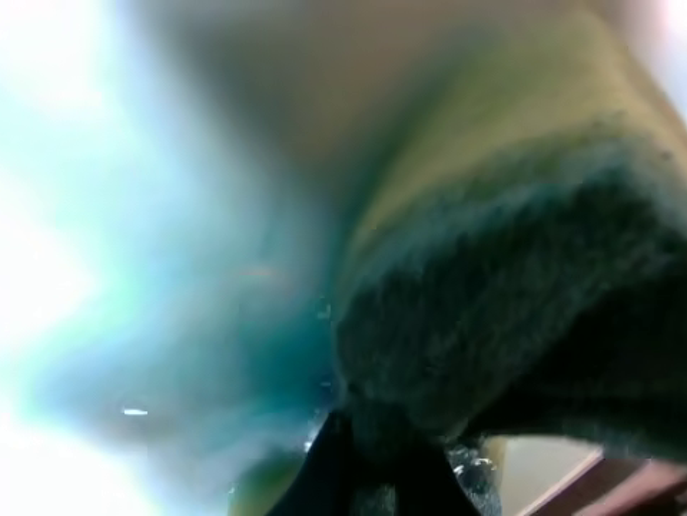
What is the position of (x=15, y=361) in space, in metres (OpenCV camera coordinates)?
(-0.046, 0.015, 0.068)

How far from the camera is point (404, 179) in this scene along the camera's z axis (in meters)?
0.075

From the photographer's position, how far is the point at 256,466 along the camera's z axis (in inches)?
4.05

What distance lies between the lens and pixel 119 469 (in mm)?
88

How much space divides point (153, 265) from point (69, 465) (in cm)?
4.4

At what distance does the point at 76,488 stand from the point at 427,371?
0.068 meters

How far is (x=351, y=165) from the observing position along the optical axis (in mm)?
70

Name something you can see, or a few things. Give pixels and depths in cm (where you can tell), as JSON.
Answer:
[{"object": "green-and-yellow sponge", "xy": [564, 287]}, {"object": "smeared plate", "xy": [76, 273], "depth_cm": 6.3}]

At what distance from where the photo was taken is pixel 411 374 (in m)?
0.077

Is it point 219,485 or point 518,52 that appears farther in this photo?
point 219,485

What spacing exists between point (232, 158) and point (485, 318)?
45 mm

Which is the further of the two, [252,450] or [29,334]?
[252,450]

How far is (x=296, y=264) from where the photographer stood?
77 mm

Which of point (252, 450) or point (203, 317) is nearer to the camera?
point (203, 317)

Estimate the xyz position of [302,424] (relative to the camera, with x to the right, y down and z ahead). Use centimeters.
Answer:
(-0.9, 3.6, 10.1)

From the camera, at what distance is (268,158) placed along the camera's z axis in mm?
65

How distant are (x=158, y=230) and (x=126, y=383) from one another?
0.030 m

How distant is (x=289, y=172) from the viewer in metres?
0.067
